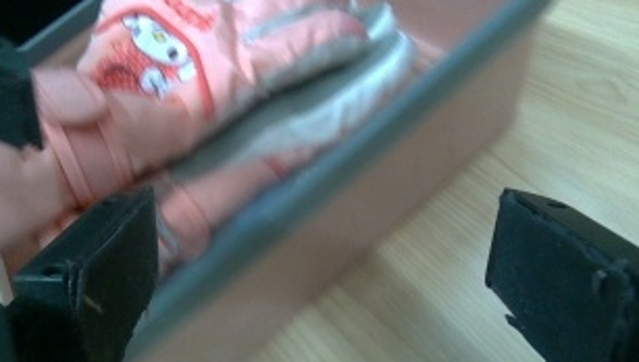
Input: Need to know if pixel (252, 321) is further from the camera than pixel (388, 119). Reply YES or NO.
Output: YES
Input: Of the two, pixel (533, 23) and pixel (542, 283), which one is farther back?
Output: pixel (533, 23)
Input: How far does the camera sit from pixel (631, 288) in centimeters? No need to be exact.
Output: 7 cm
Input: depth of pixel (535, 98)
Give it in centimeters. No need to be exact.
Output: 24 cm
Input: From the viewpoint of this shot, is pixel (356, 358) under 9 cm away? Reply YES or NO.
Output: NO
